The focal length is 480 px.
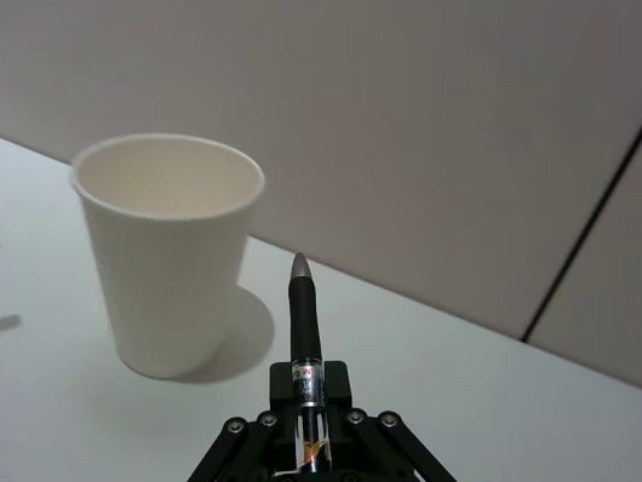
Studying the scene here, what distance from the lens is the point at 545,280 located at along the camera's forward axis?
319mm

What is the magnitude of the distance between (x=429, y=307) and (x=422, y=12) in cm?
20.1

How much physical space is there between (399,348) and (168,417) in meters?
0.15

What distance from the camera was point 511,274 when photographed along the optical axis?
1.069 ft

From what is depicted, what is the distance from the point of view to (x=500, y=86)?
0.905 feet

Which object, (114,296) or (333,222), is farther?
(333,222)

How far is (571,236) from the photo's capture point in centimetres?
30.0

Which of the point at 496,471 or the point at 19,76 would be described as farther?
the point at 19,76

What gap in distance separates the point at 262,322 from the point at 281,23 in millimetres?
196

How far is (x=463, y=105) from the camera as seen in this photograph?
0.29 meters

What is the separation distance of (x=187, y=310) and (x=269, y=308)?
101 millimetres

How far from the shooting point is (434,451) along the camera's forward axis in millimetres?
264

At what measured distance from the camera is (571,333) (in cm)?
32.8

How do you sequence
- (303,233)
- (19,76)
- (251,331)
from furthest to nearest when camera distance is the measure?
(19,76) > (303,233) > (251,331)

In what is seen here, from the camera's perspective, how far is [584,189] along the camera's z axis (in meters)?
0.28

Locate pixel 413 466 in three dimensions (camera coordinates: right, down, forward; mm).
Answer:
(26, 63, 135)

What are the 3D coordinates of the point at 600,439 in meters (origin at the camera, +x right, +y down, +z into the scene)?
(0.164, 0.117, 0.289)

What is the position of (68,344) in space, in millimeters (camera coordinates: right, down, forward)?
(-150, 62, 274)

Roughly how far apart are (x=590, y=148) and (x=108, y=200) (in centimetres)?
26.5

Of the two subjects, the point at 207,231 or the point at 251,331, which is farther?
the point at 251,331

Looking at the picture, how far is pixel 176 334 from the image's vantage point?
0.799 feet

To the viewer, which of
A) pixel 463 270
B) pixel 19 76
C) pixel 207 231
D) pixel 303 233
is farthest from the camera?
pixel 19 76

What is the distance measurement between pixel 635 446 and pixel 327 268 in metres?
0.22
